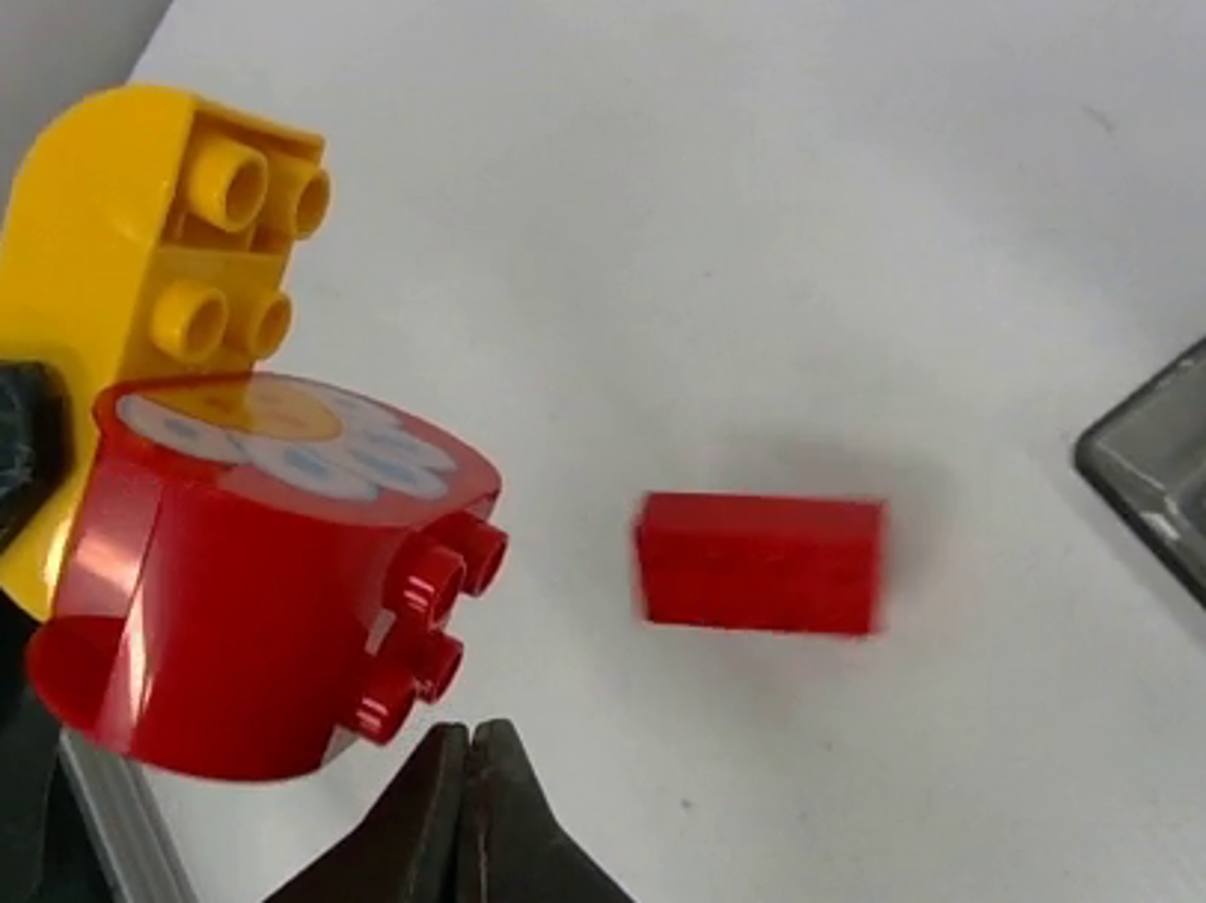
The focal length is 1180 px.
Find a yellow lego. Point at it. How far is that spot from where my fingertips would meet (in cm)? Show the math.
Where the fingertips would meet: at (475, 746), depth ~ 14.9 cm
Yellow lego: at (164, 206), depth ~ 12.6 cm
Ahead = object depth - fingertip depth = 12.6 - 14.9 = -2.3 cm
Right of the fingertips ~ -3.3 cm
Down from the fingertips ~ -6.1 cm
Distance = sqrt(ahead**2 + right**2 + down**2) = sqrt((-2.3)**2 + (-3.3)**2 + (-6.1)**2) = 7.3 cm
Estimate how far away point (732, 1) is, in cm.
36.6
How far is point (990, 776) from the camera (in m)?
0.299
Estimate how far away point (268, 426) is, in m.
0.138
